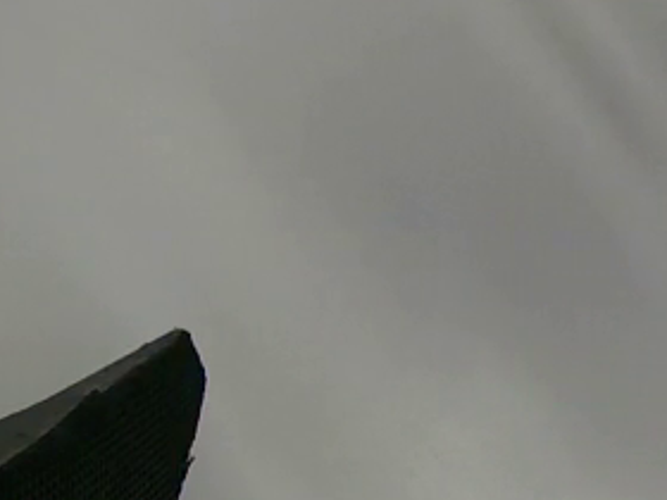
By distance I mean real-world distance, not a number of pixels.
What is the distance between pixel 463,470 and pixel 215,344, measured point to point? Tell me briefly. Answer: Looks like 10.6 centimetres.
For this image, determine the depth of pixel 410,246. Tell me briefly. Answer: That's 38.8 centimetres.
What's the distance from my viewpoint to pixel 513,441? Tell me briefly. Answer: That's 36.4 centimetres.
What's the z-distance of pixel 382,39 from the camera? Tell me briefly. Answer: It's 42.2 centimetres away.
